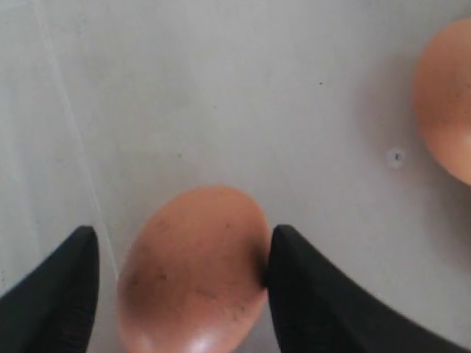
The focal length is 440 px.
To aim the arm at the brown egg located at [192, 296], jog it 0.2 centimetres right and 0.3 centimetres down.
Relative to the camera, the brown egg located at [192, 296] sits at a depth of 10.9 centimetres.
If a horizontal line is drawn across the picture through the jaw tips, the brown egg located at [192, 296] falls below it.
